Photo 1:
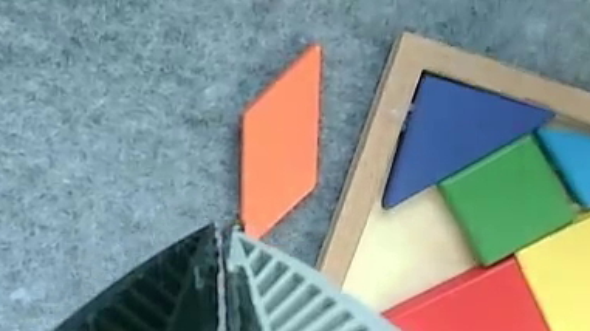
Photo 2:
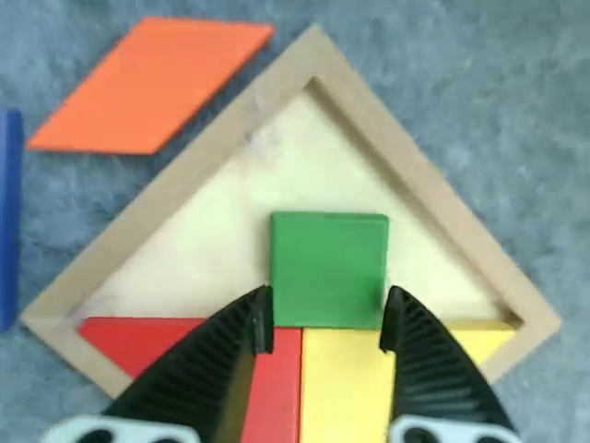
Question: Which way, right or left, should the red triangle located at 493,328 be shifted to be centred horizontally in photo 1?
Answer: left

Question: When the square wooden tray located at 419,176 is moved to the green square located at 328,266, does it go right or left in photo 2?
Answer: left

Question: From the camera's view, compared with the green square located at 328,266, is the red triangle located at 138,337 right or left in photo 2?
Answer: left

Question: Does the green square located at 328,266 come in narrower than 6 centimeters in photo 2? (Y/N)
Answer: Y

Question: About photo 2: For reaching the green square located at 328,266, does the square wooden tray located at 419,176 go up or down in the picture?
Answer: down

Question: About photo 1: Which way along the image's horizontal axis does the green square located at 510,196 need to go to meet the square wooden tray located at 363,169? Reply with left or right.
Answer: left

